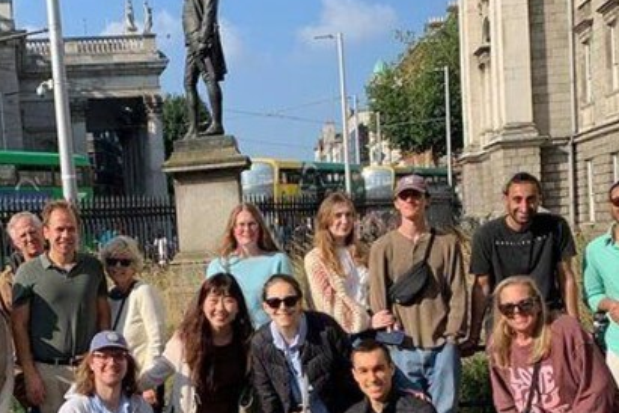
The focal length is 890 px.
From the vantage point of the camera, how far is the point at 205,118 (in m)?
11.3

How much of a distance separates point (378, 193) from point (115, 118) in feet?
71.3

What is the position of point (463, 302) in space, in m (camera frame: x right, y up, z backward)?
(0.90, -0.57, -5.42)

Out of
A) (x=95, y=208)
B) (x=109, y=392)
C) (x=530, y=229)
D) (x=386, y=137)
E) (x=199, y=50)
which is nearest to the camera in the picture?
(x=109, y=392)

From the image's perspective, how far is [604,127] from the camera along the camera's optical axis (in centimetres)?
3320

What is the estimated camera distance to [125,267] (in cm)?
553

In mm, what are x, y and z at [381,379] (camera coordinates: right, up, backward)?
(359, -863, -4467)

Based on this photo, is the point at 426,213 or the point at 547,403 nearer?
the point at 547,403

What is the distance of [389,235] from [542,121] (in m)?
32.9

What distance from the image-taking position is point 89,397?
14.8 feet

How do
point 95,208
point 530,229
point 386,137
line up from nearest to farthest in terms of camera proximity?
point 530,229 < point 95,208 < point 386,137

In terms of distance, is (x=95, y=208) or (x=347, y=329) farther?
(x=95, y=208)

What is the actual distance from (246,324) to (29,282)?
4.53ft

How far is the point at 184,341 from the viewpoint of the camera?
16.0ft

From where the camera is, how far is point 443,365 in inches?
214

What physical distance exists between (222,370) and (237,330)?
24 cm

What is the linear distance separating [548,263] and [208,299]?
6.86ft

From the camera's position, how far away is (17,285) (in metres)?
5.28

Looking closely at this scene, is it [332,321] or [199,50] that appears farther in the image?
[199,50]

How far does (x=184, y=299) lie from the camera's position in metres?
10.7

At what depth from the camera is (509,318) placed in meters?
4.82

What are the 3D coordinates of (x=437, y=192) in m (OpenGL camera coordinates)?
(2.93, 0.30, -21.32)

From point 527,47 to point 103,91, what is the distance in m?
25.3
